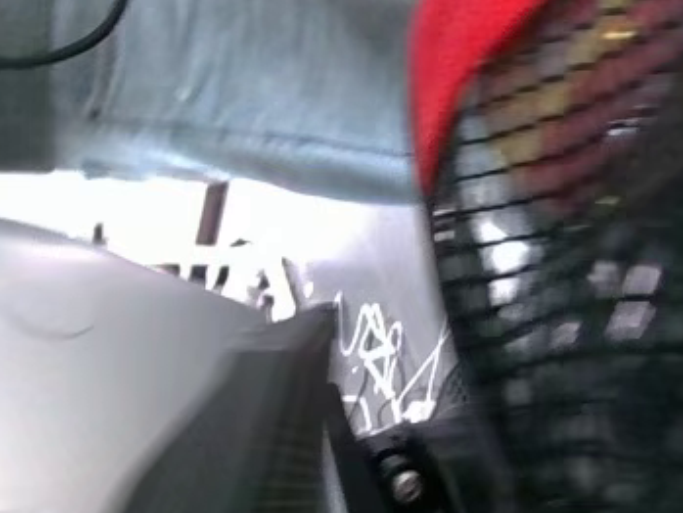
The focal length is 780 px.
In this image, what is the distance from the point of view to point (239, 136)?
62.0cm

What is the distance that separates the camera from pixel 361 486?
0.134m

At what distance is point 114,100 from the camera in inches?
23.15

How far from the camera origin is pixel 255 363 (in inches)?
3.34

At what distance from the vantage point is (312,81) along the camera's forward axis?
0.619 meters

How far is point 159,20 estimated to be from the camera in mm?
576

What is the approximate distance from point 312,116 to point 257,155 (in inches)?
2.13

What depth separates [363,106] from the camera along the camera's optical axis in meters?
0.635

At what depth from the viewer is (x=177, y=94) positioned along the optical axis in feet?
1.955

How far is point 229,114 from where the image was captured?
611 millimetres

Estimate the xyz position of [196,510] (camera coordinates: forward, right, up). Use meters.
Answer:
(0.066, -0.012, -0.021)

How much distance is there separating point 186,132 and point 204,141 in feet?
0.050

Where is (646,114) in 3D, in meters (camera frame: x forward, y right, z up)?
(0.091, 0.037, 0.017)

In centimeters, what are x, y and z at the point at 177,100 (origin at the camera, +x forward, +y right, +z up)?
(59.8, -12.2, 11.7)
